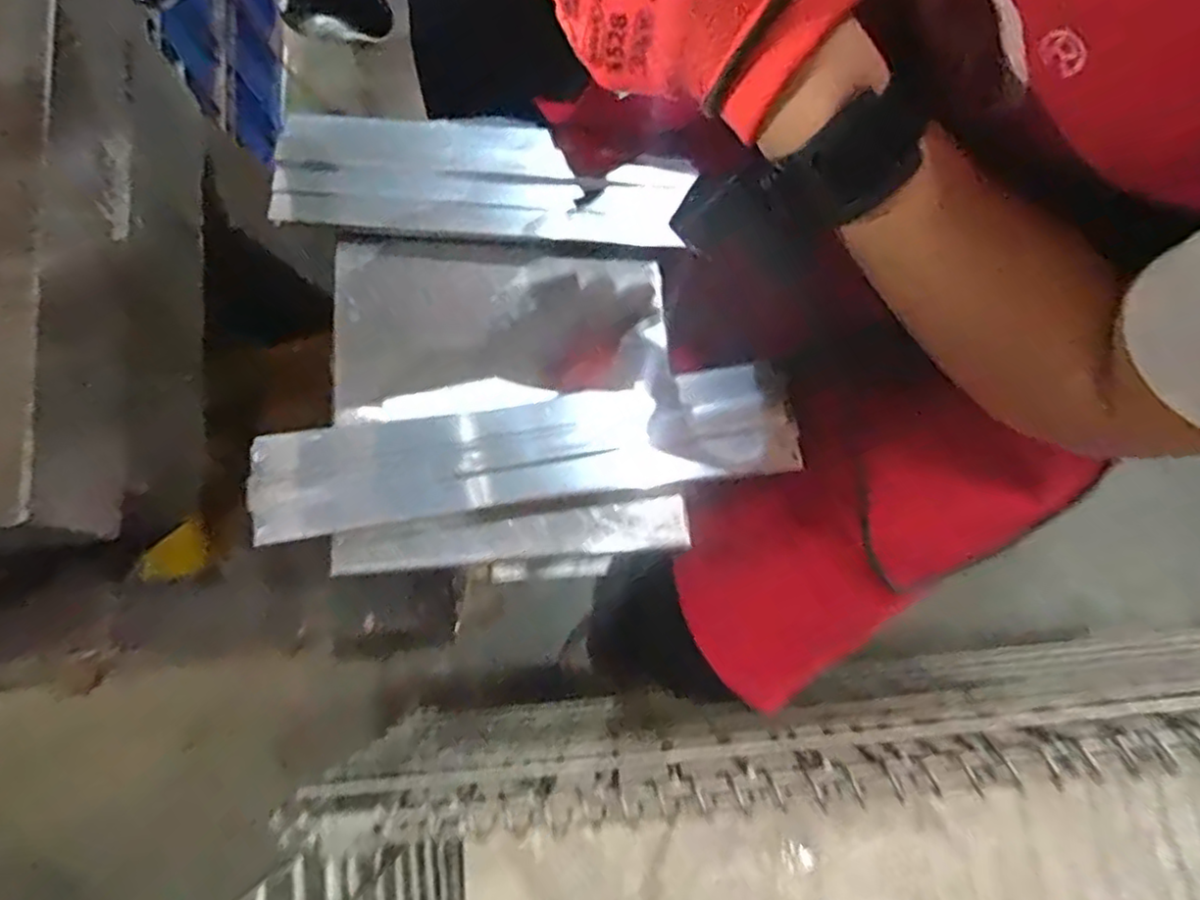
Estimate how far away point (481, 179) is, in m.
0.466
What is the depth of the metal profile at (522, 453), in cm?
42.6
